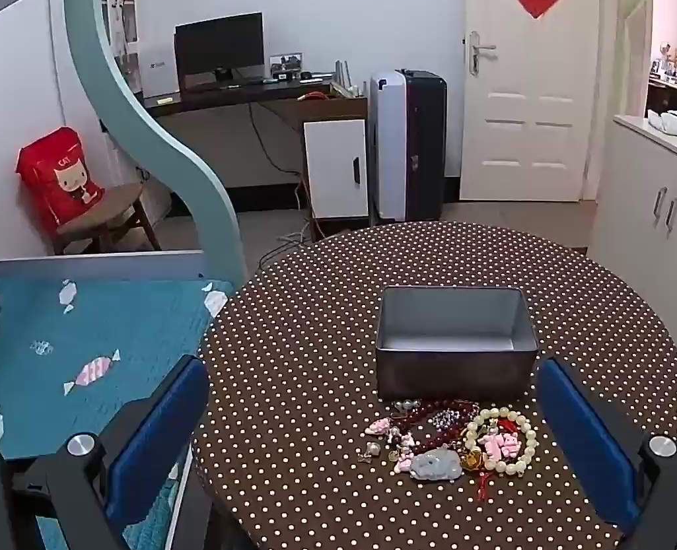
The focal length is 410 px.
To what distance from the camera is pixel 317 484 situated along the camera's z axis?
298 millimetres

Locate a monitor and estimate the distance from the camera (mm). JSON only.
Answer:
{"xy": [218, 49], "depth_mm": 1891}

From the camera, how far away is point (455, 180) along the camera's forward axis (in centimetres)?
232.7

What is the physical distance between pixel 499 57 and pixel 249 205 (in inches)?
68.04

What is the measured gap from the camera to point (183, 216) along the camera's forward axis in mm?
2488

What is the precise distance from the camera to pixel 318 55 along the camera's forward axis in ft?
6.48

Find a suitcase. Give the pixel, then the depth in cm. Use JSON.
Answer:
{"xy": [410, 144], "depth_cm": 180.3}

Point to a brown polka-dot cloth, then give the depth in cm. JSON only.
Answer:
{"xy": [308, 323], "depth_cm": 47.1}

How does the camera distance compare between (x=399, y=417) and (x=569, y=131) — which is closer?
(x=399, y=417)

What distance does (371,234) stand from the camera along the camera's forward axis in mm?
636

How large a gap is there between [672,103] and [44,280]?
5.52 meters

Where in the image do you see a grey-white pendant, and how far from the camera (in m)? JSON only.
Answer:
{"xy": [440, 465], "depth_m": 0.292}

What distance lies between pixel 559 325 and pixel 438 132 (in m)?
1.54

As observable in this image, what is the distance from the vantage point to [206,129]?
7.406ft

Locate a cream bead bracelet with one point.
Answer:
(532, 438)

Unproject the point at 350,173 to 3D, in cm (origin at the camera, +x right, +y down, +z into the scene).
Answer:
(5.0, -44.6, 175.2)

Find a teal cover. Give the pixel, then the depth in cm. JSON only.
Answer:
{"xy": [43, 349], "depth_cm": 81.8}

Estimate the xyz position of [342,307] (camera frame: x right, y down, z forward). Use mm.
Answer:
(5, 39, 492)

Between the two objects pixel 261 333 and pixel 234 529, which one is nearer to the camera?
pixel 234 529

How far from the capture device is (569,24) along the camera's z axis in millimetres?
1648

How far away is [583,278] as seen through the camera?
19.12 inches

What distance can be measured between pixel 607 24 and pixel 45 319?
2888 mm

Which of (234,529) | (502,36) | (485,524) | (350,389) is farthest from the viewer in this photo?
(502,36)
